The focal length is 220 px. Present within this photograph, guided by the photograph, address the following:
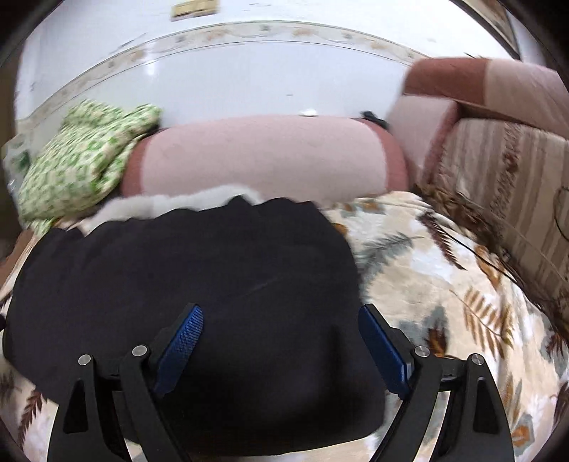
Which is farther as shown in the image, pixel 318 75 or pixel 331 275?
pixel 318 75

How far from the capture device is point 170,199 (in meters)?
0.34

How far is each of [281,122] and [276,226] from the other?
0.42 meters

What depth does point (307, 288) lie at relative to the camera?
0.16m

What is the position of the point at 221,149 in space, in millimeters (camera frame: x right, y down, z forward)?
(-137, -221, 458)

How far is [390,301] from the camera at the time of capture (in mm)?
250

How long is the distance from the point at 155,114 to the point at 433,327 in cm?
85.4

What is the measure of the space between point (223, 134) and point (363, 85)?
573 mm

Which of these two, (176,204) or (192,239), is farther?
(176,204)

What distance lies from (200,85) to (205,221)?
65.4 centimetres

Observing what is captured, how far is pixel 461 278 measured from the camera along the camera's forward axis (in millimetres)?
270

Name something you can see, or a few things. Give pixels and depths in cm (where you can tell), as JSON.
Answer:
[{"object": "pink bolster", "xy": [267, 156], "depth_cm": 46.8}, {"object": "pillow", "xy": [82, 160]}, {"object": "striped sofa cushion", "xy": [509, 185]}, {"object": "black garment", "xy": [199, 270], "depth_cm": 15.2}]

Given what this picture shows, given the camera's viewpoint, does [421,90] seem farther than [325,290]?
Yes

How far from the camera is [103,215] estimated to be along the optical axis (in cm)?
28.7

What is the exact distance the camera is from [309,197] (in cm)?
50.4

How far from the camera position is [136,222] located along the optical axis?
0.21m

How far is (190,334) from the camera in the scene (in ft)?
0.31

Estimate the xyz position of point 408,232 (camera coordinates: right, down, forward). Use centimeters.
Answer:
(25.9, -2.5, 39.1)
